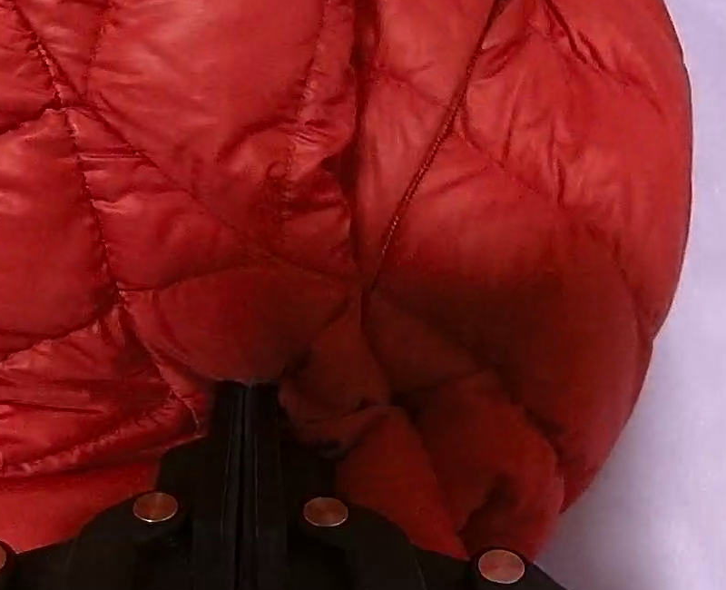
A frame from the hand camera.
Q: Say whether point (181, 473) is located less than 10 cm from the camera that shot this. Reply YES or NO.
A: YES
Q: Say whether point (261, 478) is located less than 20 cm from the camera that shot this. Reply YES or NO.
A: YES
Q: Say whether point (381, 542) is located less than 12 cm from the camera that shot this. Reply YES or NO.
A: YES
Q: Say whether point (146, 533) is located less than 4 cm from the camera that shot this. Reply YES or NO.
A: NO
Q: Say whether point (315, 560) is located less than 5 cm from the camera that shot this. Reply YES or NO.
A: NO
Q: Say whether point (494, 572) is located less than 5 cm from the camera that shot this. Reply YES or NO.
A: NO
